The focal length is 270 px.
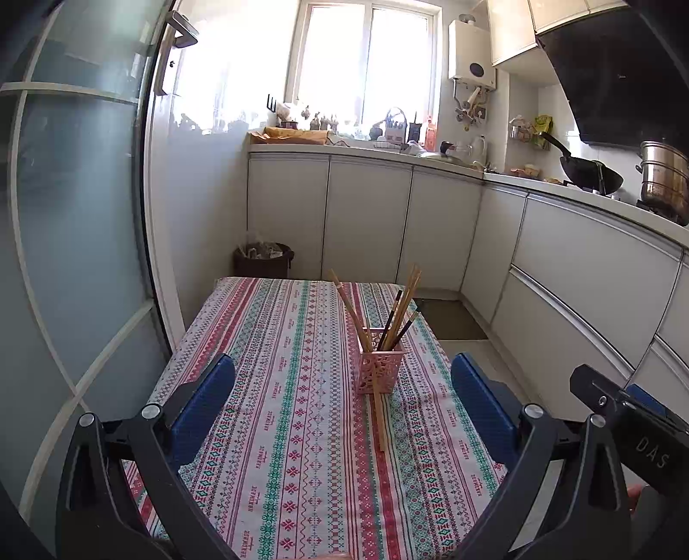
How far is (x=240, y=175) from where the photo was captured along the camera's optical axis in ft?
3.522

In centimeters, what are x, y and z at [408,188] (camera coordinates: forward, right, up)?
(121.2, 30.8, 44.3)

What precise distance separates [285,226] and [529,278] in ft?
3.677

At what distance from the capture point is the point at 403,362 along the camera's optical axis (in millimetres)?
538

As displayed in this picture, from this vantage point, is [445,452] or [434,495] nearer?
[434,495]

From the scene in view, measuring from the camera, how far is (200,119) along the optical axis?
0.622m

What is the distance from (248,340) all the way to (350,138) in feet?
5.034

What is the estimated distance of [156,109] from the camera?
0.974ft

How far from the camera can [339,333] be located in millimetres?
610

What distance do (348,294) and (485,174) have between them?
97.8 centimetres

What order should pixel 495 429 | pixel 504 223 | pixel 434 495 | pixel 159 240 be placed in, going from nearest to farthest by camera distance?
1. pixel 495 429
2. pixel 434 495
3. pixel 159 240
4. pixel 504 223

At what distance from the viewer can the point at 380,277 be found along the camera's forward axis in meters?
1.403

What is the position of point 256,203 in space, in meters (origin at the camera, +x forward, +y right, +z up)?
(1.224, -0.433, 0.376)

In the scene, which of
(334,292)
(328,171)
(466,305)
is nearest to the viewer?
(334,292)

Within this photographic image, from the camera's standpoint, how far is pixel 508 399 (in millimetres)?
74

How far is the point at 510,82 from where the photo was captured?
3.629 feet

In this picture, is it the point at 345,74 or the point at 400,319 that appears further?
the point at 345,74

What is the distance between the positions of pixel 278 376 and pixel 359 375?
0.508ft

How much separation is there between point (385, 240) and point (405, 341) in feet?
2.601

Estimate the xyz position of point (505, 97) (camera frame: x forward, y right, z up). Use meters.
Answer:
(1.189, 1.045, 1.191)

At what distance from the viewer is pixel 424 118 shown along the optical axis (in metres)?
1.588

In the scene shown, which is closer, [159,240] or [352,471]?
[352,471]

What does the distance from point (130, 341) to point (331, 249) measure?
1.075m
